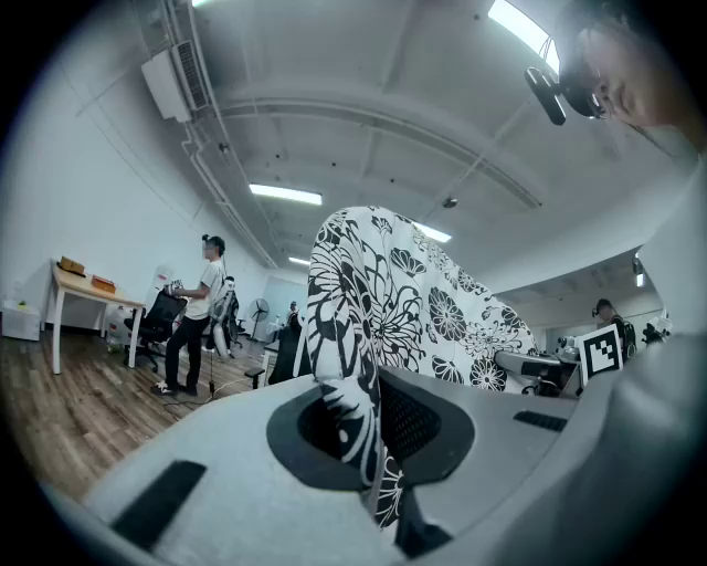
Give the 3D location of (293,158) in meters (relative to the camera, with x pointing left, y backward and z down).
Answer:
(1.168, -2.585, -2.319)

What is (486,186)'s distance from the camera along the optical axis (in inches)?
80.62

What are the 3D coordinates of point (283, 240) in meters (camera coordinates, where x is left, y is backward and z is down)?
(2.019, -4.356, -1.180)

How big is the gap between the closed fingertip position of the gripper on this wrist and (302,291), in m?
4.34

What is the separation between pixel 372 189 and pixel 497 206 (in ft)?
7.82

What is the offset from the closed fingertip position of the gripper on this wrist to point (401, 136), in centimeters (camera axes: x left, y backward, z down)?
(-61.0, -168.6, -204.3)

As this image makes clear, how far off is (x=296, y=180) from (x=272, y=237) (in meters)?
1.77

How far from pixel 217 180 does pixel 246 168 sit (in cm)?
87.9

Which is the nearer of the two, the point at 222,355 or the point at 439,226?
the point at 222,355

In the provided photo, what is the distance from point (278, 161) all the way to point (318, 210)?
1.67 m

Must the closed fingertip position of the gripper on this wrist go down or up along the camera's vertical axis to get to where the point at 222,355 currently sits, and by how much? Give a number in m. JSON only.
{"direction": "down", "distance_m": 0.871}

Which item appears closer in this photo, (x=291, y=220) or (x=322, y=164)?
(x=322, y=164)

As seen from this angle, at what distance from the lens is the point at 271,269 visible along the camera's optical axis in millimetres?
4186

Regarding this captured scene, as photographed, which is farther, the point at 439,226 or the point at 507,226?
the point at 439,226

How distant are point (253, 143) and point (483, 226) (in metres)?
4.75

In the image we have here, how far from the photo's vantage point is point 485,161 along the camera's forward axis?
166.6cm

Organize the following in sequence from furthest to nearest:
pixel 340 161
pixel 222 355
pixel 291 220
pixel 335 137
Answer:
1. pixel 291 220
2. pixel 340 161
3. pixel 335 137
4. pixel 222 355

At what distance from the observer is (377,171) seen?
8.520 ft

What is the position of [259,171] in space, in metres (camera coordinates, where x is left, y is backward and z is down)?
(2.154, -3.004, -2.470)

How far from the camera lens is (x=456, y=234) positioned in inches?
137.67

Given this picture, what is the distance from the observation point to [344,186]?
315.7cm

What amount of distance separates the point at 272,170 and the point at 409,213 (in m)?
3.17

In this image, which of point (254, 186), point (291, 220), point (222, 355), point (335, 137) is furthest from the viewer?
point (291, 220)

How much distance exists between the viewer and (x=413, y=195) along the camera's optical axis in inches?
114.86

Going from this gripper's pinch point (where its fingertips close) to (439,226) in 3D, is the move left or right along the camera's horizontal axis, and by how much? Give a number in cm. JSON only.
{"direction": "right", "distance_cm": 195.1}

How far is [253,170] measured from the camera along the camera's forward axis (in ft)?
9.62

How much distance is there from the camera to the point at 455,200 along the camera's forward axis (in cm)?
257.7
